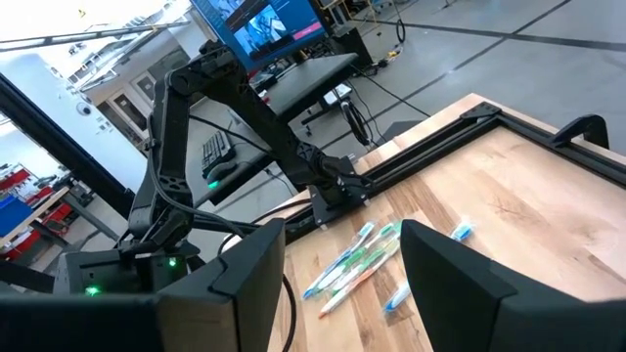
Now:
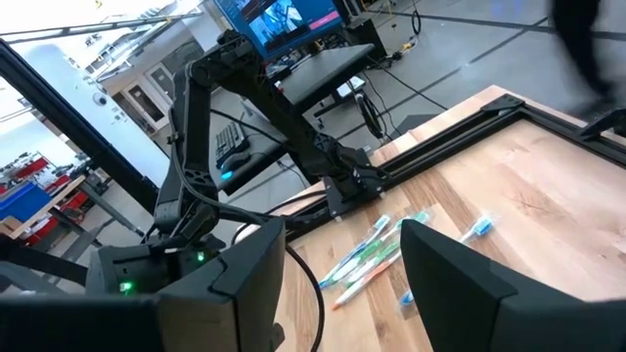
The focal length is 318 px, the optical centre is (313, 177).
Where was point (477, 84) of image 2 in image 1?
[461, 91]
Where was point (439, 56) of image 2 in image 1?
[424, 63]
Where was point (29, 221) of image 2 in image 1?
[10, 235]
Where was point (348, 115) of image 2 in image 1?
[335, 123]
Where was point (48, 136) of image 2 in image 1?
[30, 147]
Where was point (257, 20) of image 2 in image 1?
[242, 30]
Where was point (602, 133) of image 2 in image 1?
[572, 139]
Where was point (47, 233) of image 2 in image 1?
[28, 247]
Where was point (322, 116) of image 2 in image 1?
[309, 124]
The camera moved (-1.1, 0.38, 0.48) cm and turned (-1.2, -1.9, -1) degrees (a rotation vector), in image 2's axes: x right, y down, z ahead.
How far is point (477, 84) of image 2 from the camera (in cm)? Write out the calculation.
Same point in image 1: (461, 91)
Lens distortion: small
Corrected for the turn = (461, 91) rotated by (1.2, 1.9, 1) degrees = (477, 85)
Disparity in y = 85 - 84 = 1 px, too small to triangulate
Depth ~ 253.5 cm
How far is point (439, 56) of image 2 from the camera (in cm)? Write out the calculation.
Same point in image 1: (424, 63)
Lens distortion: small
Corrected for the turn = (424, 63) rotated by (1.2, 1.9, 1) degrees = (439, 56)
Disparity in x = 439 - 439 = 0 px, too small to triangulate
Depth ~ 336.9 cm
